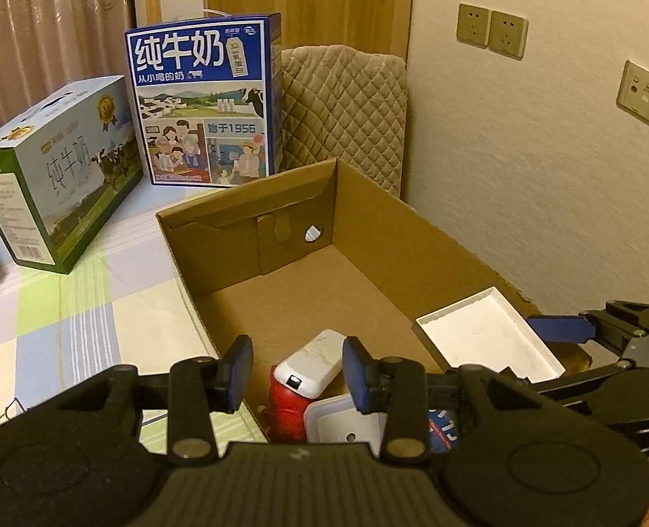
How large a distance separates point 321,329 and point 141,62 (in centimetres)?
46.4

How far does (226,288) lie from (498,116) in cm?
65.6

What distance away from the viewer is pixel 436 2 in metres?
0.66

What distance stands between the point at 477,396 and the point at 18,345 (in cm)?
48.9

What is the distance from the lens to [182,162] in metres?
0.56

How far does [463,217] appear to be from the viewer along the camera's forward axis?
2.874 feet

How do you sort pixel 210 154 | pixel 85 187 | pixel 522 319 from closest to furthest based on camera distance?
pixel 522 319, pixel 85 187, pixel 210 154

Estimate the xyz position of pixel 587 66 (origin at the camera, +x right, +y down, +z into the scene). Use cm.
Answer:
(48.7, -35.0, 46.3)

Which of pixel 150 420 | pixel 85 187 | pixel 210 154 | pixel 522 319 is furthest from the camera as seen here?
pixel 210 154

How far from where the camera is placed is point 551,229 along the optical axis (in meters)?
0.67

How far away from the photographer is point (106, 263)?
1.462ft

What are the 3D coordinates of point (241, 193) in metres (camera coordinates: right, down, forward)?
(-0.083, -0.071, 0.357)

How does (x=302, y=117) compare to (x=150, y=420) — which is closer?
(x=150, y=420)

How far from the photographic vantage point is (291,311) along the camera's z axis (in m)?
0.41

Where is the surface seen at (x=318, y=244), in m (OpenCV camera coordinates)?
(-0.008, -0.025, 0.477)

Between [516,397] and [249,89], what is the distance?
0.51 m

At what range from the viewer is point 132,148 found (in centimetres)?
55.8

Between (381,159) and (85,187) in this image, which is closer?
(85,187)

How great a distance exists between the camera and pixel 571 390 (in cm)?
13.1

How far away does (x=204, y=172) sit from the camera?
57.3 cm

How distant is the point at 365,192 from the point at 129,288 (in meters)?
0.31

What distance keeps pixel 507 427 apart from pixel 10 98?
1.54m
